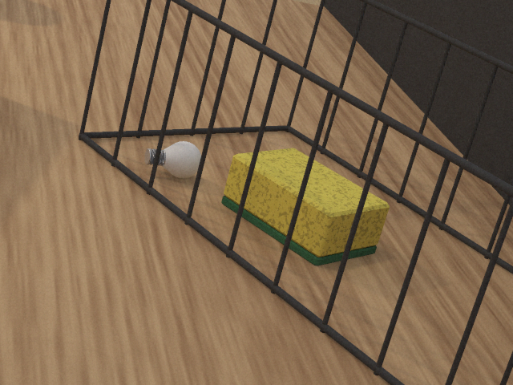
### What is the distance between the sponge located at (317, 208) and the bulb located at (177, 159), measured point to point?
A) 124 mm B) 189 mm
A)

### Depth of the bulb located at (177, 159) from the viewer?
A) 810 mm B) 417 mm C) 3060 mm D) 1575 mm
A)

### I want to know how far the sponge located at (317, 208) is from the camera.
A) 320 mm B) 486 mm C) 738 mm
C)

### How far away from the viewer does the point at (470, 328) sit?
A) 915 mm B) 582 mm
B)

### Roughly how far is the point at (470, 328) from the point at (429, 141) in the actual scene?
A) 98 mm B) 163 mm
A)

